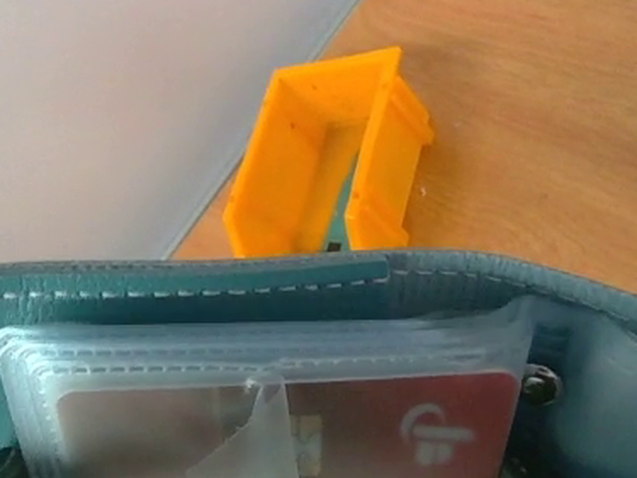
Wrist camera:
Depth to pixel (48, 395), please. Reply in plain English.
Along the camera's viewing axis, pixel (48, 395) is 75 millimetres out.

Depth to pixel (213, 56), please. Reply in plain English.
Along the camera's viewing axis, pixel (213, 56) is 664 millimetres out.

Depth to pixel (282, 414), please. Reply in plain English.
Along the camera's viewing axis, pixel (282, 414) is 77 millimetres out.

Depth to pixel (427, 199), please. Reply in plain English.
Along the camera's viewing axis, pixel (427, 199) is 515 millimetres out.

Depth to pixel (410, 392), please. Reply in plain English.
Along the camera's viewing axis, pixel (410, 392) is 76 millimetres out.

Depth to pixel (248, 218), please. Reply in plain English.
Along the camera's viewing axis, pixel (248, 218) is 522 millimetres out.

